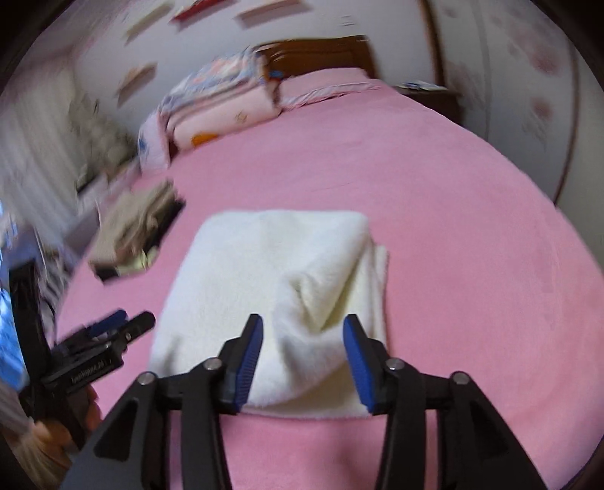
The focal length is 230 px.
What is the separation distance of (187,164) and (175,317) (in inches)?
40.52

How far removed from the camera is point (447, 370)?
0.187 meters

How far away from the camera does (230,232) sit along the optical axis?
13.28 inches

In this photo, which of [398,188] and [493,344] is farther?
[398,188]

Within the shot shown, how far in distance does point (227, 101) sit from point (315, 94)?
0.537 m

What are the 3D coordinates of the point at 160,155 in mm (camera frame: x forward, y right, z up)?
(1107, -861, 628)

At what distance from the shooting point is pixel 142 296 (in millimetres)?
412

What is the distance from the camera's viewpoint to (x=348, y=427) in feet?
0.584

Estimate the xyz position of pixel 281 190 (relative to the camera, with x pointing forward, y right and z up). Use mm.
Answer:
(528, -51, 161)

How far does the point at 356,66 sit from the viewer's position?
1239mm

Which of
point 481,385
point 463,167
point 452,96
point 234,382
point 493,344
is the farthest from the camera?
point 452,96

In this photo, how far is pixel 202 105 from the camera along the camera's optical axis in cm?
100.3

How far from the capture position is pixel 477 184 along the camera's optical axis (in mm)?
366

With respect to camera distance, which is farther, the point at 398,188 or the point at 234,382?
the point at 398,188

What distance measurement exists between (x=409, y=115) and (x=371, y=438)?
3.250 feet

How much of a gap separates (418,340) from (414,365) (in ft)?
0.097

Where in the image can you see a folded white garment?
(272, 302)

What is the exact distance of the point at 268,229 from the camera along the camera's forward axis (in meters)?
0.318
